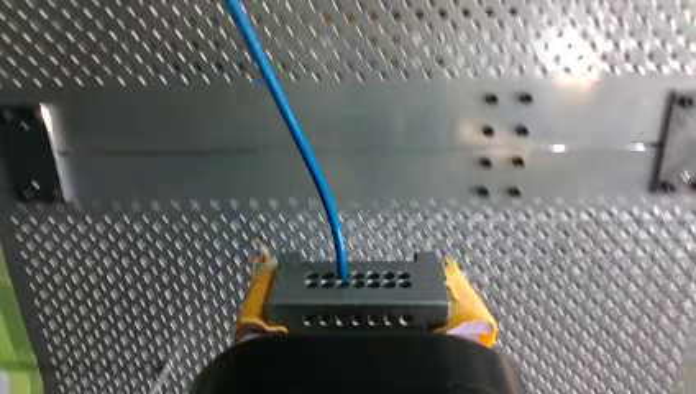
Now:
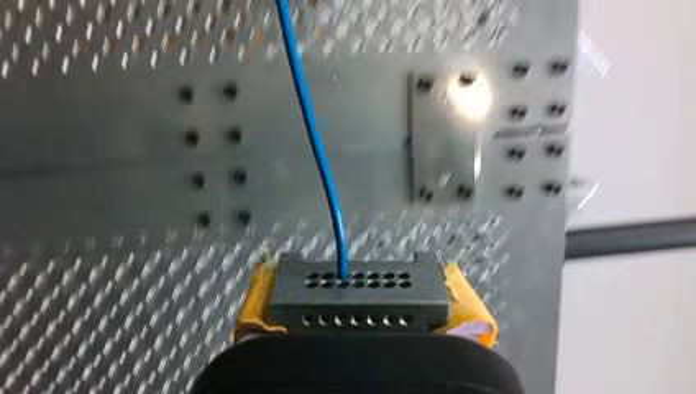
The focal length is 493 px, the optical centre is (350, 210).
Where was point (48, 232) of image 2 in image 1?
[364, 192]
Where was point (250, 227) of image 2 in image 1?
[516, 200]
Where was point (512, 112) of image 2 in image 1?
out of view
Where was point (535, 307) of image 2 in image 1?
out of view
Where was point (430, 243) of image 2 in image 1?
[660, 224]
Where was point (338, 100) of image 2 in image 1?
[611, 104]
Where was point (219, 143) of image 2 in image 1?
[507, 133]
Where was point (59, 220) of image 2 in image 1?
[374, 184]
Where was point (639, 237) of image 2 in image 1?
out of view
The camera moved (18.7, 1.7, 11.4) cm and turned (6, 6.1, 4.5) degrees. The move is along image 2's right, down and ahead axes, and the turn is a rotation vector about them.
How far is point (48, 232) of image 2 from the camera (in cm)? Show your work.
Match in image 1: (364, 192)
Lens distortion: small
With the camera's turn undone = (364, 192) rotated by (-6, -6.1, -4.5) degrees = (312, 245)
Shift in x = 312 − 48 = 264 px
Pixels from centre = 312 − 350 = -38 px
Depth = (focal length × move right − pixels from centre × move ahead) / shift = (493 × 18.7 − (-38) × 11.4) / 264 = (9219.1 − (-433.2)) / 264 = 9652.3 / 264 = 36.6 cm
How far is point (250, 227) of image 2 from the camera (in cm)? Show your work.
Match in image 1: (516, 200)
Lens distortion: small
With the camera's turn undone = (516, 200) rotated by (-6, -6.1, -4.5) degrees = (460, 241)
Shift in x = 460 − 250 = 210 px
Pixels from centre = 460 − 350 = 110 px
Depth = (focal length × move right − pixels from centre × move ahead) / shift = (493 × 18.7 − 110 × 11.4) / 210 = (9219.1 − 1254) / 210 = 7965.1 / 210 = 37.9 cm
